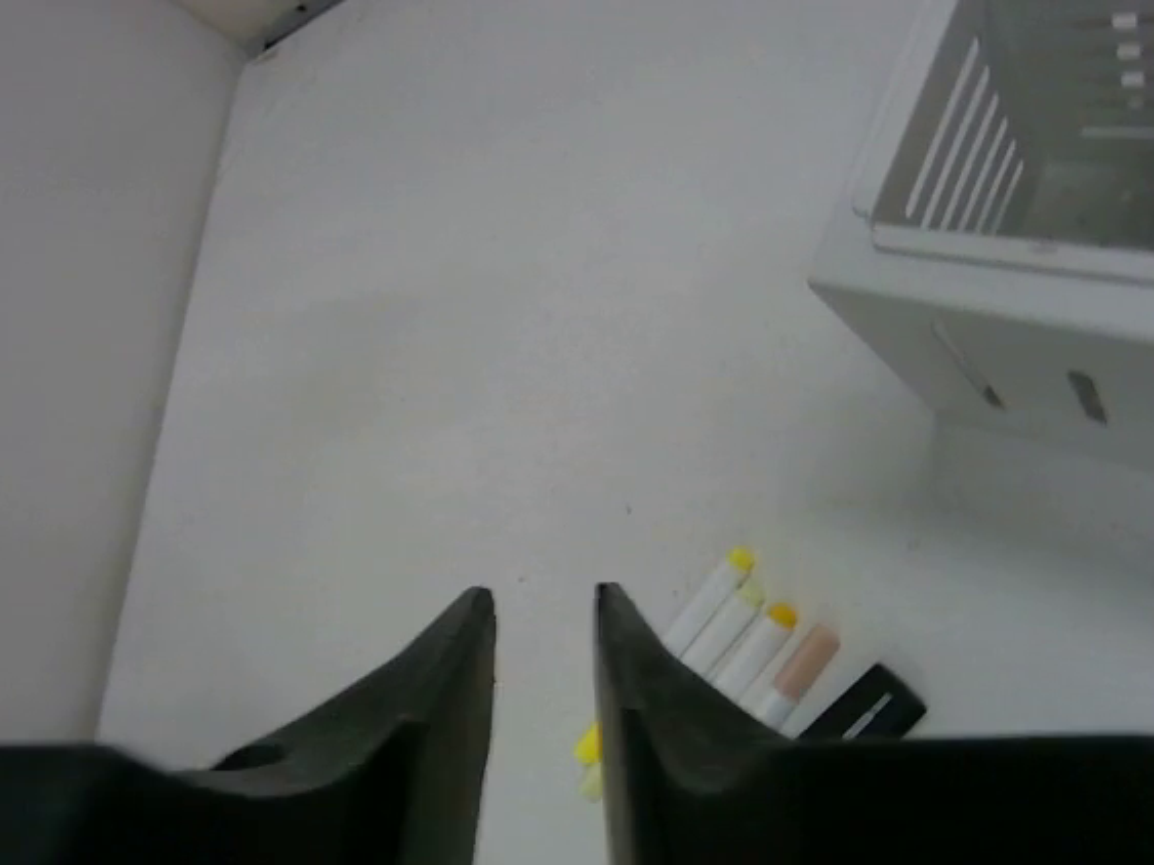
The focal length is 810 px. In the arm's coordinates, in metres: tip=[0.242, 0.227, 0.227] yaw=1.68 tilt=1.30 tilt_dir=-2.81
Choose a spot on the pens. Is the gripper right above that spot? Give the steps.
Pens: at (745, 626)
Going straight down, the gripper lands at: (896, 694)
Error right in the image: about -0.060 m
Error up in the image: about 0.033 m
Image right, in the arm's axes = (cos(yaw), sin(yaw)) = (cos(1.68), sin(1.68)) = (-0.109, 0.994)
Image up, in the arm's axes = (-sin(yaw), cos(yaw)) = (-0.994, -0.109)
Move = error right * image right + error up * image up = -0.060 * (-0.109, 0.994) + 0.033 * (-0.994, -0.109) = (-0.026, -0.063) m
Goal = tip + move = (0.242, 0.227) + (-0.026, -0.063) = (0.216, 0.164) m
Length of the move = sqrt((-0.026)^2 + (-0.063)^2) = 0.068 m
Lined up (within 0.02 m)? 0.068 >= 0.02, so no
